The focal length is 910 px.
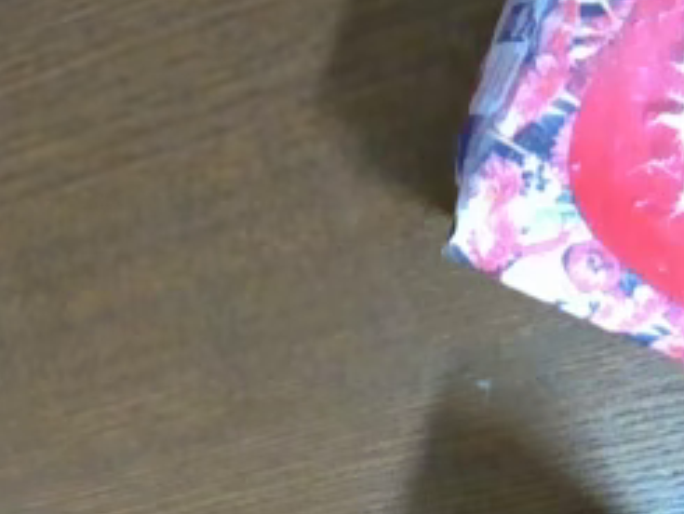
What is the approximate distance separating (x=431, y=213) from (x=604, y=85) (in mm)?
67

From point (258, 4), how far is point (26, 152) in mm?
77

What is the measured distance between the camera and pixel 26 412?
26.1 centimetres

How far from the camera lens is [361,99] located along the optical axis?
0.257 m

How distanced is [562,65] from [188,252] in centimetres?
10.9

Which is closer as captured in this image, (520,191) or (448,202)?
(520,191)

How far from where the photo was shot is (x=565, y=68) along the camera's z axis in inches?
8.16

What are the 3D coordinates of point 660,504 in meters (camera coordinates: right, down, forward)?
(0.087, 0.070, 0.271)

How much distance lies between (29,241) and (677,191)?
166mm

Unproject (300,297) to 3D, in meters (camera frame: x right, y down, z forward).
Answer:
(-0.013, 0.012, 0.261)

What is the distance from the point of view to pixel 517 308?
0.866 feet

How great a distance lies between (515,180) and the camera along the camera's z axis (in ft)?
0.690

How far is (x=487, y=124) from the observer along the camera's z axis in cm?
21.7

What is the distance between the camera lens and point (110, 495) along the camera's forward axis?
264 millimetres

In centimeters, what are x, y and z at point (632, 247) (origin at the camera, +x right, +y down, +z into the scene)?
(6.0, -0.1, 21.0)

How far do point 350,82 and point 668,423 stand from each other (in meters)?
0.128

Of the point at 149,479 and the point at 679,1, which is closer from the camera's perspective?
the point at 679,1

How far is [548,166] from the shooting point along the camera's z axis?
0.686 feet

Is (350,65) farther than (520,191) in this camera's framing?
Yes

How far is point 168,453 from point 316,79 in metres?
0.115

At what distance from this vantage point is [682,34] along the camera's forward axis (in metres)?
0.201
